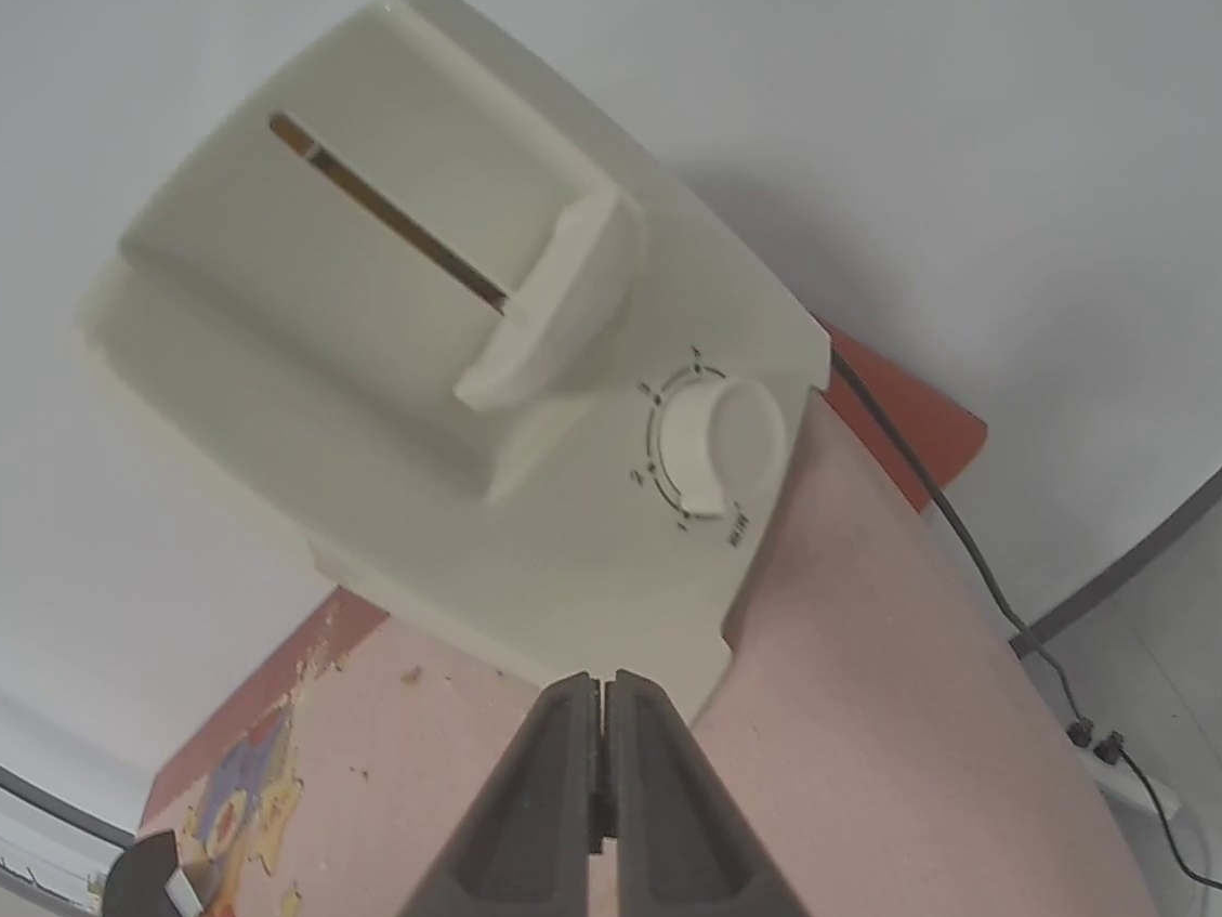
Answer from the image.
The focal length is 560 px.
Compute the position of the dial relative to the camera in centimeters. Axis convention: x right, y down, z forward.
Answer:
(2.4, 0.9, 11.9)
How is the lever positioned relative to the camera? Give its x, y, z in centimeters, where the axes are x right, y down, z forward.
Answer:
(-1.1, -1.8, 10.4)
